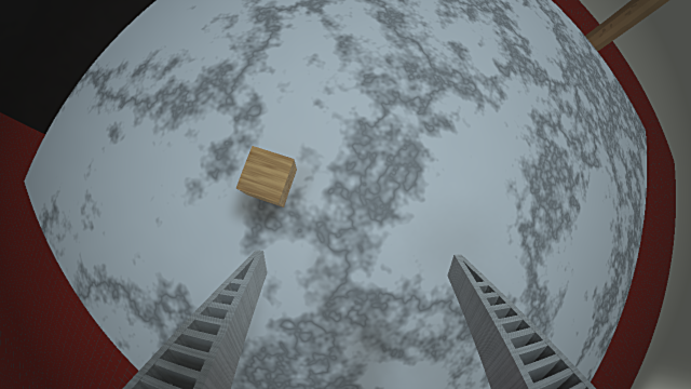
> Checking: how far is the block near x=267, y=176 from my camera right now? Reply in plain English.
About 6.2 inches from the camera.
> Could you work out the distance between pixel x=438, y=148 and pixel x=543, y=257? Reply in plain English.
Best guess: 6.5 inches.
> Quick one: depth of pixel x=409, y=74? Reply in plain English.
8.6 inches or so.
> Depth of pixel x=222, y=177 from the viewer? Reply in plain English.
I'd say 7.2 inches.
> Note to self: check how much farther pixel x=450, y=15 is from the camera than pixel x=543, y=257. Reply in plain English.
About 1.3 inches further away.
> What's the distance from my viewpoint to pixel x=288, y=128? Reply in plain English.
Depth: 7.7 inches.
